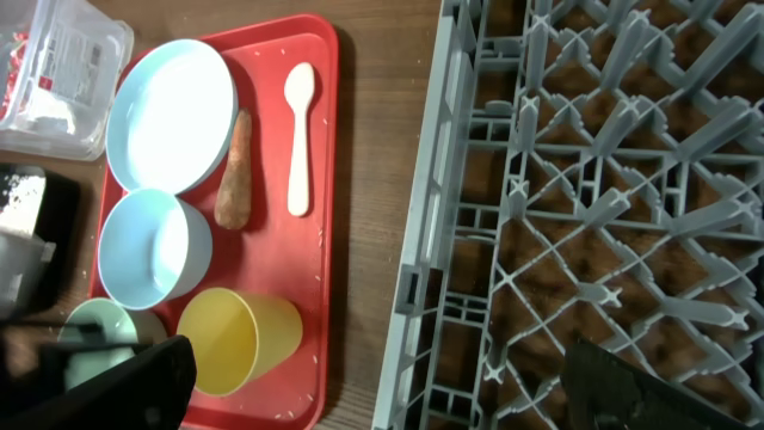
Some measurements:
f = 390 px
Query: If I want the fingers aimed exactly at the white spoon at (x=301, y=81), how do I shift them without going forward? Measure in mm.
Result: left: 80, up: 30
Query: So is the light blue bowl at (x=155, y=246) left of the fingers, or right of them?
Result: left
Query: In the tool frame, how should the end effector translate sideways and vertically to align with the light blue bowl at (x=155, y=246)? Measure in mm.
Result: left: 247, down: 137
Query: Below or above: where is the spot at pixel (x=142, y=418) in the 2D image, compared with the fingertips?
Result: below
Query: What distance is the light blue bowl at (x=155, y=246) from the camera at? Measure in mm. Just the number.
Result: 423
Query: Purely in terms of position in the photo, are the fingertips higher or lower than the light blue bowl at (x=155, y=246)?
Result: lower
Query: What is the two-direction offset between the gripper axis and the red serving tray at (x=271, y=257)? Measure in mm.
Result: left: 105, down: 123
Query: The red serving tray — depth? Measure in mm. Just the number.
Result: 375
